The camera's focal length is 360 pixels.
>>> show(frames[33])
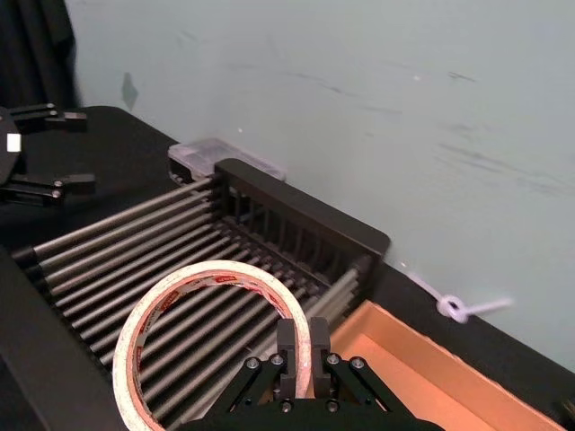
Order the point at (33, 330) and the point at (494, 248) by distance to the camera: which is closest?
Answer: the point at (33, 330)
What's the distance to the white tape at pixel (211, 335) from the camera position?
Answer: 12.2in
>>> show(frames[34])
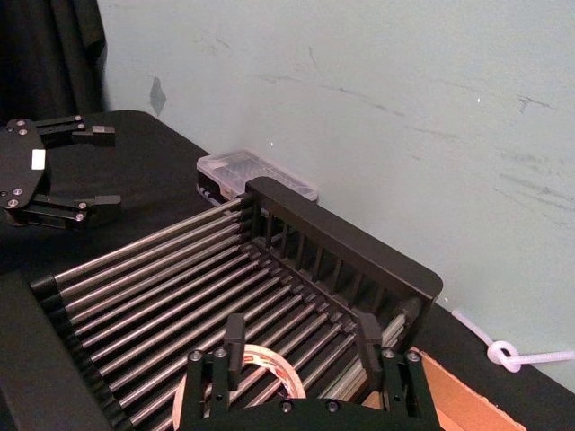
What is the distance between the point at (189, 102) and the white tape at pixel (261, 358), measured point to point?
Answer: 19.7in
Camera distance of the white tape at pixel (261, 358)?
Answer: 11.1in
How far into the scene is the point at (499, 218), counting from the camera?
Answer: 12.0in
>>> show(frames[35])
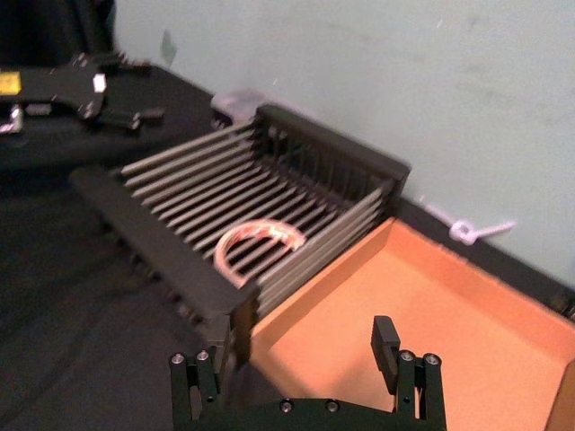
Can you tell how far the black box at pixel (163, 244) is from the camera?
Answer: 10.2in
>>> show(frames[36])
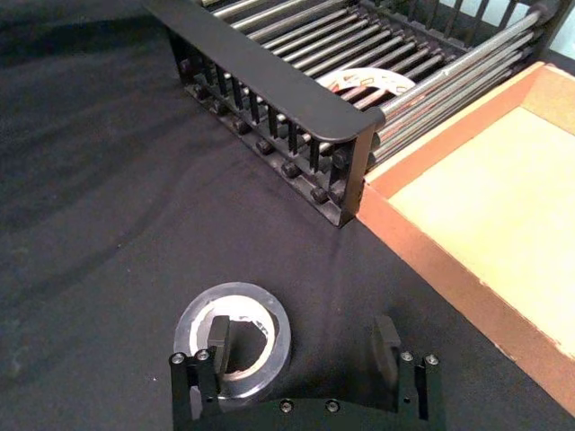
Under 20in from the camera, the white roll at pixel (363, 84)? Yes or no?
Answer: yes
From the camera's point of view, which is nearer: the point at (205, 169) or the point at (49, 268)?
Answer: the point at (49, 268)
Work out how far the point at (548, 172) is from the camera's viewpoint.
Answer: 10.3in
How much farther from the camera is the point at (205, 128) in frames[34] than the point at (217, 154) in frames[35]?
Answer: 6.8in
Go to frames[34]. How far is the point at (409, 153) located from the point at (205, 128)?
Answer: 15.2in
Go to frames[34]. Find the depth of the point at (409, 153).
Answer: 13.7in
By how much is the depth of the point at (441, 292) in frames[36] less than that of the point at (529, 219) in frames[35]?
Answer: 6.4in
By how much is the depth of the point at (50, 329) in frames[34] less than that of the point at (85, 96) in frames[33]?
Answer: 27.8in
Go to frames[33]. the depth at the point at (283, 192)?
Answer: 14.3in
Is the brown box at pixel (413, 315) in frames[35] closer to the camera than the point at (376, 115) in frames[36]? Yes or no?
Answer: no
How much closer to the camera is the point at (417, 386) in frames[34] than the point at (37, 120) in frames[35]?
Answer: 8.0in
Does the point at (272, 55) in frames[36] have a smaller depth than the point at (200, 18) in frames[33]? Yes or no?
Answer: yes
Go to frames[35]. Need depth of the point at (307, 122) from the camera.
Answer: 16.9in
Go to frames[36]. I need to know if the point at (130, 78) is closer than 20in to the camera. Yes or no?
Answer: yes
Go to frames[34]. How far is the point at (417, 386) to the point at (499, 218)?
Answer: 8.5in
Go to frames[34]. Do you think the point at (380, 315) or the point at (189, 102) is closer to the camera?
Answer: the point at (380, 315)
